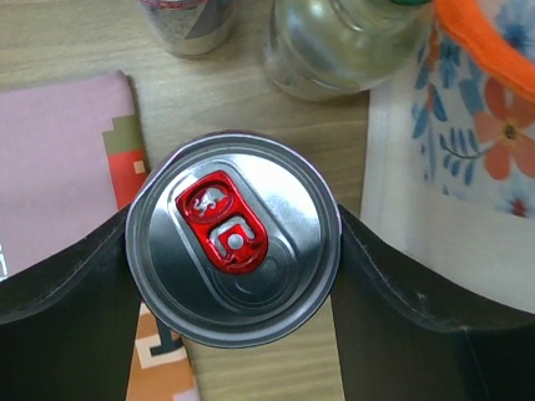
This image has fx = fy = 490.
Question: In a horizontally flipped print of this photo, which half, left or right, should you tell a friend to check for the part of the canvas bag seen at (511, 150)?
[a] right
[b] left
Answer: b

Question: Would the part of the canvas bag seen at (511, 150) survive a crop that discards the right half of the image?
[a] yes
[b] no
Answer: b

